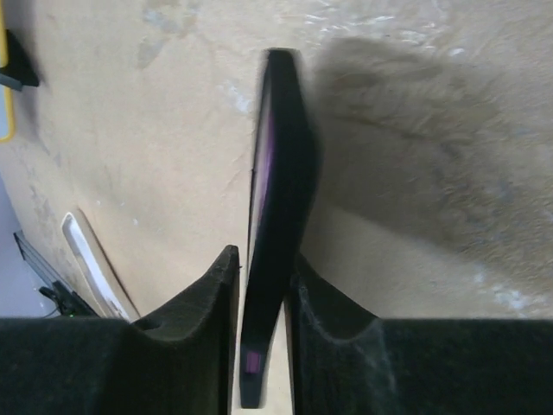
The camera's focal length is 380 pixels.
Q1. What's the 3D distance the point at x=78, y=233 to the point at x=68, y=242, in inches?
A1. My estimate is 1.3 inches.

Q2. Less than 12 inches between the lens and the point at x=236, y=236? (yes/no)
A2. Yes

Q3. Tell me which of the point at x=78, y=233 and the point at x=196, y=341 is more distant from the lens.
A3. The point at x=78, y=233 is further.

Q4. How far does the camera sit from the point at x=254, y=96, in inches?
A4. Estimated at 6.9 inches.

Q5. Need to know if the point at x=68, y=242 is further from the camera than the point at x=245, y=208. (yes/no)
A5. Yes

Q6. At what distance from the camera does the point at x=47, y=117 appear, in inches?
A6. That's 14.6 inches.

